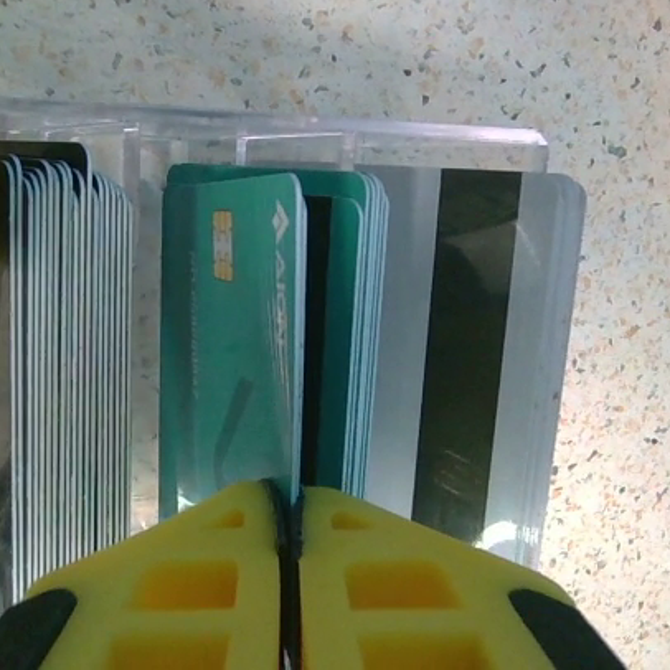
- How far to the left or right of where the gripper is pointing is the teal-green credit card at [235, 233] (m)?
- Looks like 0.008 m left.
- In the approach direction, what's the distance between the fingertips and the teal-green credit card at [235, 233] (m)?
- Around 0.019 m forward.
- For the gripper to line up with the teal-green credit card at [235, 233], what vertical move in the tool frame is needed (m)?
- It's 0.037 m up.
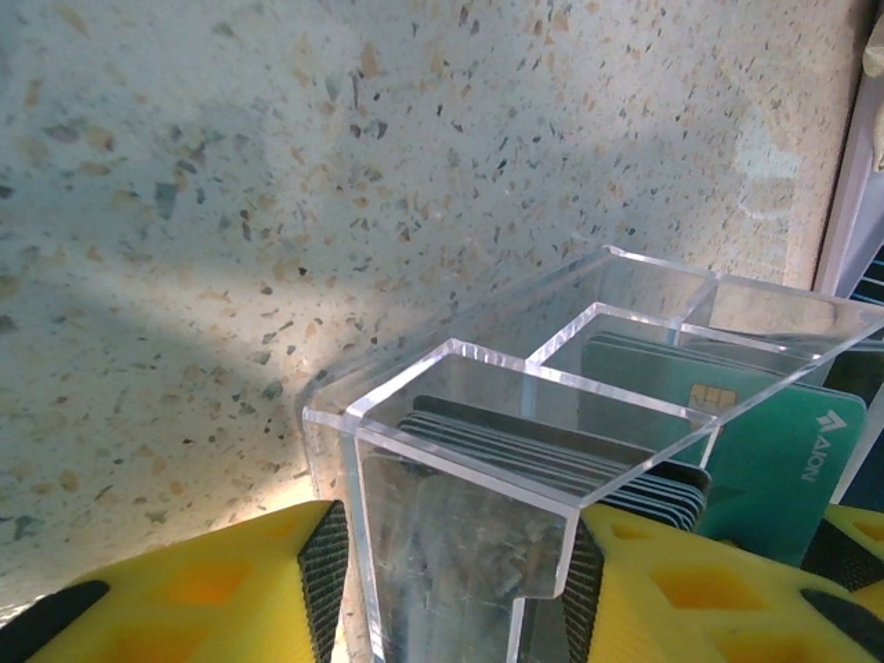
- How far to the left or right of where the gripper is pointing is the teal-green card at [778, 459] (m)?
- Looks like 0.068 m right.
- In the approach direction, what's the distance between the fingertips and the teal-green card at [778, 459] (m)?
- Around 0.020 m forward.
